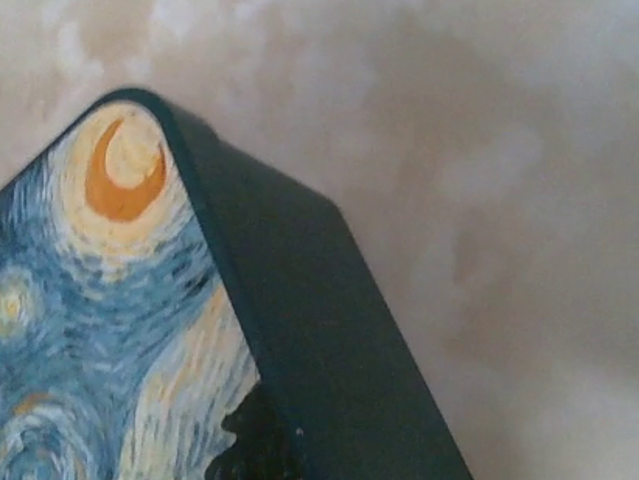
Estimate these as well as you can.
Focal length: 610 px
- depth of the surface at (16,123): 24.9 cm
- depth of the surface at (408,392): 13.6 cm
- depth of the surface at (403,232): 16.4 cm
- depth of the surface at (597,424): 13.4 cm
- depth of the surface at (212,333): 9.6 cm
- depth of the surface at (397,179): 16.7 cm
